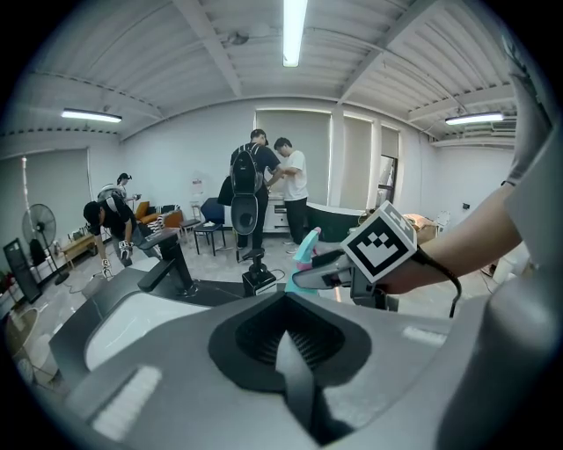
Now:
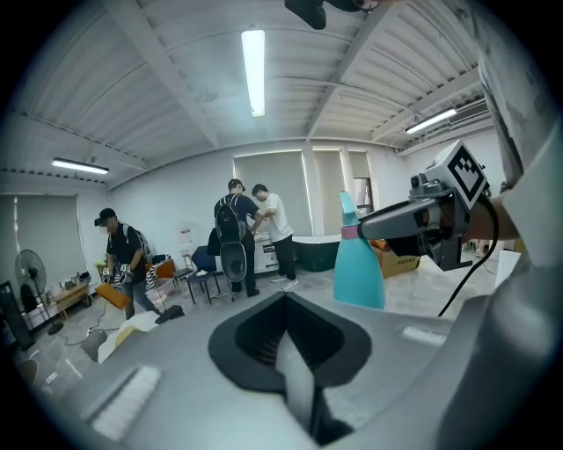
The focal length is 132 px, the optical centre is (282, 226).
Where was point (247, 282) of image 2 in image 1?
[254, 238]
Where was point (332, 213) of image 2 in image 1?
[351, 185]
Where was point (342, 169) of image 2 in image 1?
[371, 142]
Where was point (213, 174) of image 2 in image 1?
[231, 125]
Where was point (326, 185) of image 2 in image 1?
[351, 155]
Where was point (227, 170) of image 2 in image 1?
[247, 122]
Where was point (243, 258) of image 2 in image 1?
[254, 212]
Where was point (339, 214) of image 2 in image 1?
[358, 188]
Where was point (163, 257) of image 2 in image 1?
[172, 207]
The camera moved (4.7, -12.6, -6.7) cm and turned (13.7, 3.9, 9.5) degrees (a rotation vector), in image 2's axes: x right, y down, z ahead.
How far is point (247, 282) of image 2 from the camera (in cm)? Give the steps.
Same point in image 1: (254, 238)
Lens distortion: small
With the camera's turn undone = (254, 238) rotated by (-13.7, -3.9, -9.5) degrees = (248, 277)
Shift in y = 277 − 282 = -5 px, too small to triangulate
Depth ≈ 166.6 cm
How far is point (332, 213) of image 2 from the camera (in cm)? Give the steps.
Same point in image 1: (351, 185)
Lens distortion: too large to triangulate
Depth ≈ 290.3 cm
